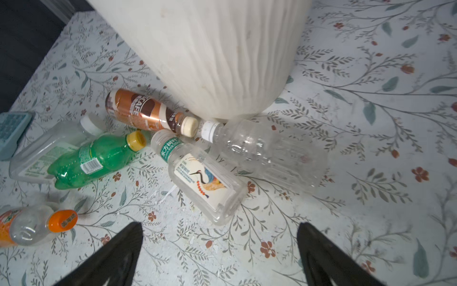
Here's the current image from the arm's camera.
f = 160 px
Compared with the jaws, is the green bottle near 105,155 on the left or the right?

left

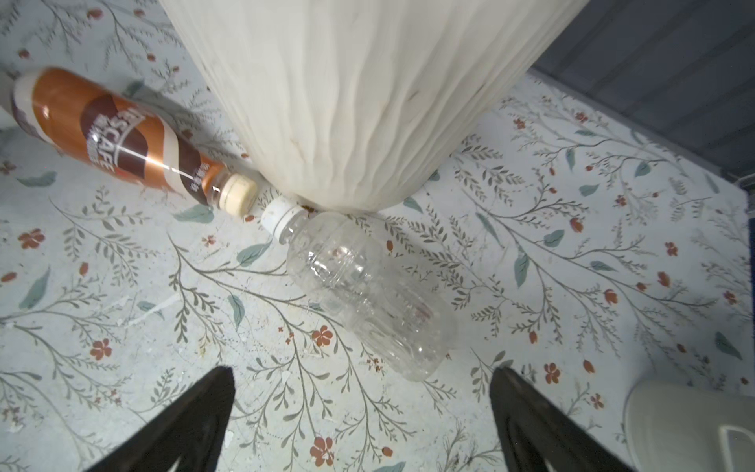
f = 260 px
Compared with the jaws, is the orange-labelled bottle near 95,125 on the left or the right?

left

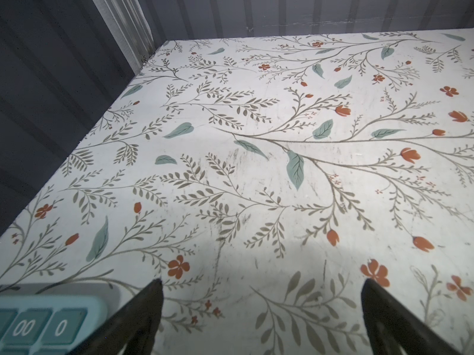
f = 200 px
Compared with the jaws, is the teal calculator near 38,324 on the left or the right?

left

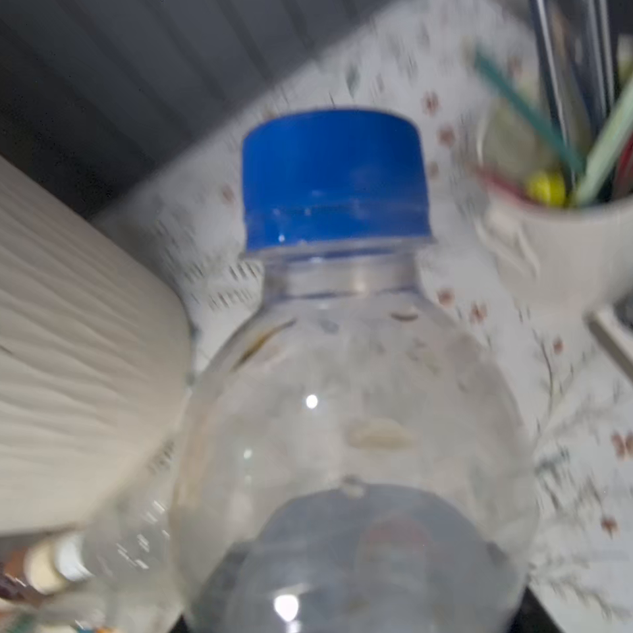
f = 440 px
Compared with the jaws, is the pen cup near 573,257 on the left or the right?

right

